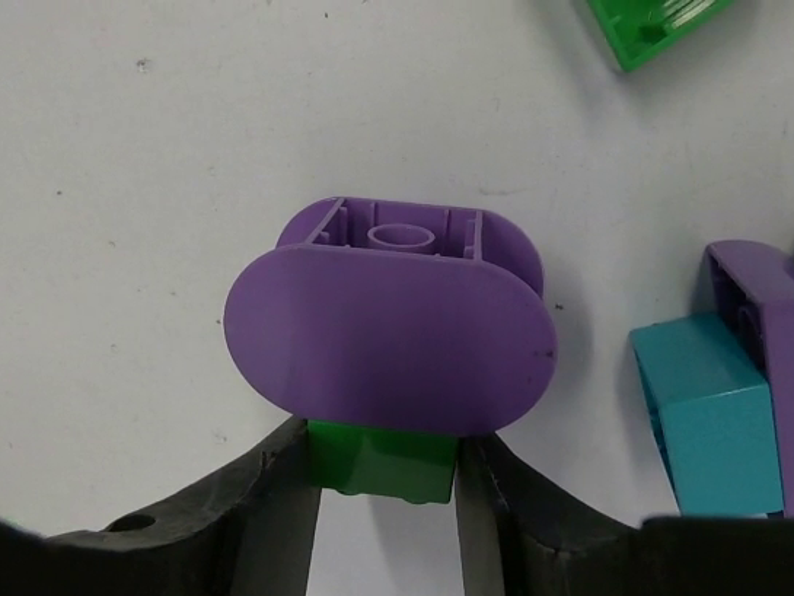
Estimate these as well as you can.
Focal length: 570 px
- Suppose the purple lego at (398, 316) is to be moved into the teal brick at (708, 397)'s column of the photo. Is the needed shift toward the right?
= yes
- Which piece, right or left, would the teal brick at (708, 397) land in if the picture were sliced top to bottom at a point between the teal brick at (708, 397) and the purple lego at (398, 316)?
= right
